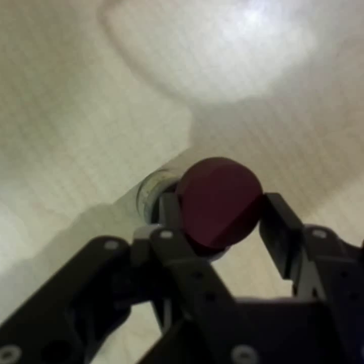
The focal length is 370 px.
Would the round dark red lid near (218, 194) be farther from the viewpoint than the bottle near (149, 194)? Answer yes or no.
No.
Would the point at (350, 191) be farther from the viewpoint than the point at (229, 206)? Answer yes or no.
Yes.
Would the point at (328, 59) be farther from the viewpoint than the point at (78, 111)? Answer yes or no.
Yes.
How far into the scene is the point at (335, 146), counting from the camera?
About 299 mm.
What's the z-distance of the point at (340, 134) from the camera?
About 299 mm.
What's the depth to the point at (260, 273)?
About 297 mm.
